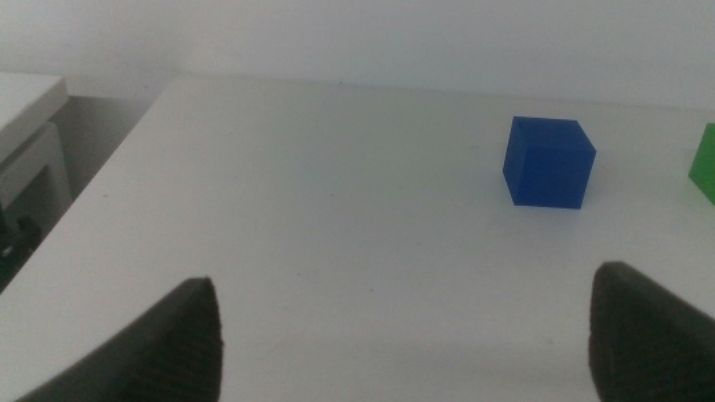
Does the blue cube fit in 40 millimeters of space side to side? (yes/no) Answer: no
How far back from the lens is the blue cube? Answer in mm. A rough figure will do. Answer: Roughly 438 millimeters.
